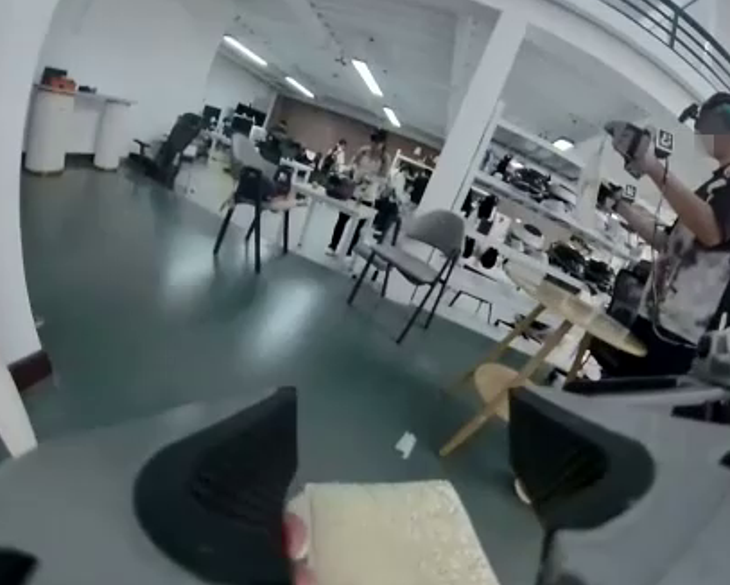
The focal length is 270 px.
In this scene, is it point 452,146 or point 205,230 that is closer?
point 452,146

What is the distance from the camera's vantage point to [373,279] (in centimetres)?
233.3

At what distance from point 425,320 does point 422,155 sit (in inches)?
145.05

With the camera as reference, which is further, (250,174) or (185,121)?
(185,121)

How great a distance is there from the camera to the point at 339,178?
247.2 centimetres

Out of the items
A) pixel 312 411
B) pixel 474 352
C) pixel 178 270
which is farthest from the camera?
pixel 474 352

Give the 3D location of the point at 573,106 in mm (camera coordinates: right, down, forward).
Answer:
(2531, -2284, 2282)

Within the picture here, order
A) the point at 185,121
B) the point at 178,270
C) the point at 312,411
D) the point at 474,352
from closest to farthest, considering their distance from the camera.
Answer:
the point at 312,411 → the point at 178,270 → the point at 474,352 → the point at 185,121

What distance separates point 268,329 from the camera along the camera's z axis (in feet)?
4.250

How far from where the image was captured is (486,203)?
2246 millimetres

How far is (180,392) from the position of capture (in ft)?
2.691

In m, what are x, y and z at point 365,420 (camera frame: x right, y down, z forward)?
(-0.009, 0.485, 1.000)

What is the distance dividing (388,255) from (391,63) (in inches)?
146.57

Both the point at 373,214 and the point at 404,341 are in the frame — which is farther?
the point at 373,214

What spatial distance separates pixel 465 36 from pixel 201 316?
3.135 m

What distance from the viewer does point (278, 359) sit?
1142mm

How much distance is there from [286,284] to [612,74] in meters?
2.972

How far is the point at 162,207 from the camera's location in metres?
2.078

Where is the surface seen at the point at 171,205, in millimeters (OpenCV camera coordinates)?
(-1779, -730, 2183)

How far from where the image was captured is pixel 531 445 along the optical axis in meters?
0.067

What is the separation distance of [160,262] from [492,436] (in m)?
1.919

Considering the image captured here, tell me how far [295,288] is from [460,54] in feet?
9.811

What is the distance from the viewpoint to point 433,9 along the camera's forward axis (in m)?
1.762
